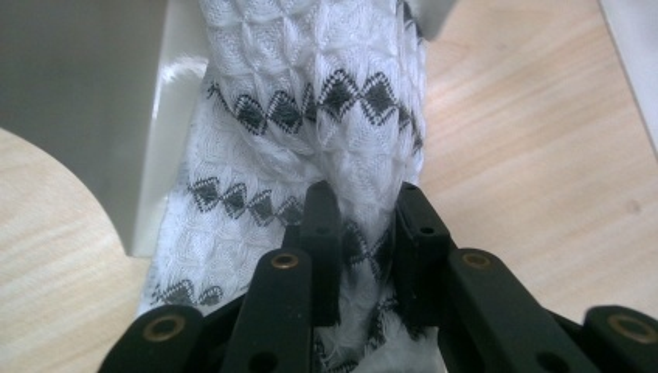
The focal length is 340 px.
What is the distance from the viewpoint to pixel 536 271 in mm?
130

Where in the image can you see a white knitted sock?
(311, 132)

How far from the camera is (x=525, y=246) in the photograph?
13.1 cm

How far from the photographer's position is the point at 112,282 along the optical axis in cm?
11.2

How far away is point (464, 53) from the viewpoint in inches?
5.39

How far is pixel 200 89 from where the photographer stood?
0.117m

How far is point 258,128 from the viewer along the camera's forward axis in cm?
9.4

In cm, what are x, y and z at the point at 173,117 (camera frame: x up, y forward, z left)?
(2.5, 12.0, 5.6)

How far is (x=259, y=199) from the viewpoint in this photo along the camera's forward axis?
9.8 cm

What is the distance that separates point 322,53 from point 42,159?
0.104 m

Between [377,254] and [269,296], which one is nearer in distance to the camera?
[269,296]

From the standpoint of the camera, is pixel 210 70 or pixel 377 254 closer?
pixel 377 254

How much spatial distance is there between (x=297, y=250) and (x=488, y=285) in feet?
0.127

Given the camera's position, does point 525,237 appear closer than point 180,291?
No

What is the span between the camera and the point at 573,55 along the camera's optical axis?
14.3cm

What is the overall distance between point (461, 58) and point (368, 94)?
0.255ft

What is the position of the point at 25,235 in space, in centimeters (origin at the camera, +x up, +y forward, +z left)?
(-1.6, 11.1, 10.1)

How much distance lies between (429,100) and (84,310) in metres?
0.143
